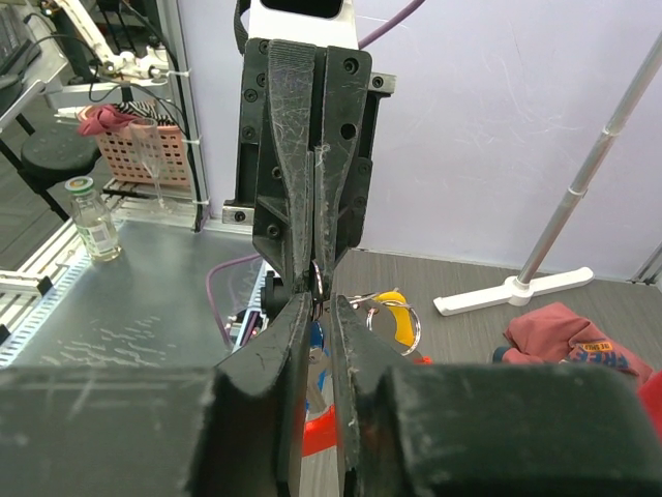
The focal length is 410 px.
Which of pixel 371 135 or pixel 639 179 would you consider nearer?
pixel 371 135

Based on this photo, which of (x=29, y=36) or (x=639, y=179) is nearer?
(x=29, y=36)

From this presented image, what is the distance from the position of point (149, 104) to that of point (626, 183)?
98.2 cm

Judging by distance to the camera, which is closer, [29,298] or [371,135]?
[371,135]

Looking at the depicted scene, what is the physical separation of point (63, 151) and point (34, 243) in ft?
2.54

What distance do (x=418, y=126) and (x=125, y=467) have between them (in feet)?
2.63

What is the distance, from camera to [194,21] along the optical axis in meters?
0.68

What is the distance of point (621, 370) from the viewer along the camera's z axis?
607 millimetres

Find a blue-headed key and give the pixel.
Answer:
(314, 337)

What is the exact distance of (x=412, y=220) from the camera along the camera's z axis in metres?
0.90

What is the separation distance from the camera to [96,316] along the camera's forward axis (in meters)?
0.71

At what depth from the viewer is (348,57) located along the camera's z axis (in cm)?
18.8

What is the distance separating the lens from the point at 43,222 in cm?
207.8

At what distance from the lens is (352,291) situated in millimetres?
800

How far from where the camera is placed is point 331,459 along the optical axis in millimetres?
555

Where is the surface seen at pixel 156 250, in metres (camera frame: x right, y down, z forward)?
(-0.354, -0.007, 0.850)

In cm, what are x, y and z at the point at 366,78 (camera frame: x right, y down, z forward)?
(1.9, -8.1, 18.9)

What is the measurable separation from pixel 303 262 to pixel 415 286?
69.7 cm
